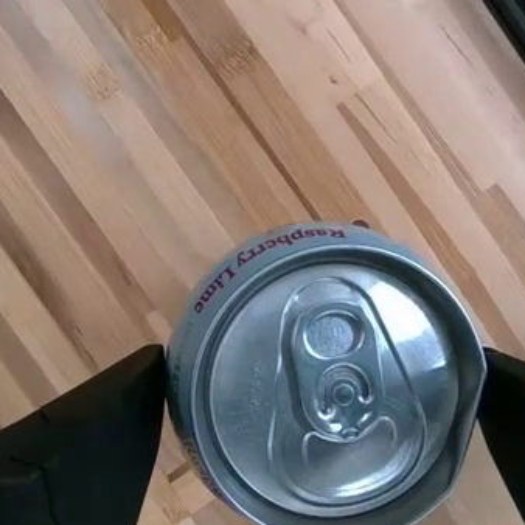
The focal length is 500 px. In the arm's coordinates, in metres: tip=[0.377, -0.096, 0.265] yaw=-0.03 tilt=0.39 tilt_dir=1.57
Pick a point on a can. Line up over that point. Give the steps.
Can: at (323, 387)
Where the gripper would land: (331, 364)
Offset right in the image ≈ -0.003 m
Offset up in the image ≈ -0.002 m
Image right, in the arm's axes = (cos(yaw), sin(yaw)) = (cos(-0.03), sin(-0.03)) = (1.000, -0.030)
Image up, in the arm's axes = (-sin(yaw), cos(yaw)) = (0.030, 1.000)
Move = offset right · image right + offset up · image up = -0.003 · (1.000, -0.030) + (-0.002) · (0.030, 1.000) = (-0.003, -0.002) m
New position = tip + move = (0.377, -0.096) + (-0.003, -0.002) = (0.374, -0.098) m
Length of the move = √((-0.003)² + (-0.002)²) = 0.004 m
Lined up before the move (within 0.02 m)? 0.004 < 0.02, so yes
